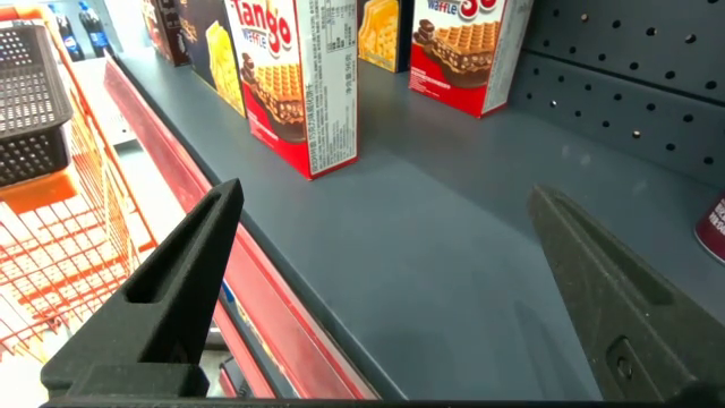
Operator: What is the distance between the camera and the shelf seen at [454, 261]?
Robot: 219 millimeters
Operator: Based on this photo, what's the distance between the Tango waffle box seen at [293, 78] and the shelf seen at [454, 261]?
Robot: 150 millimeters
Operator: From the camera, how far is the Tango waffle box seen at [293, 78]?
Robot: 234 millimeters
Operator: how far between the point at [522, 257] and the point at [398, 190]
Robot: 94 millimeters
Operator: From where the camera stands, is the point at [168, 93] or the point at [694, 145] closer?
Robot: The point at [694, 145]
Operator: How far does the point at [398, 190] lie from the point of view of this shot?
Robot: 268 millimeters
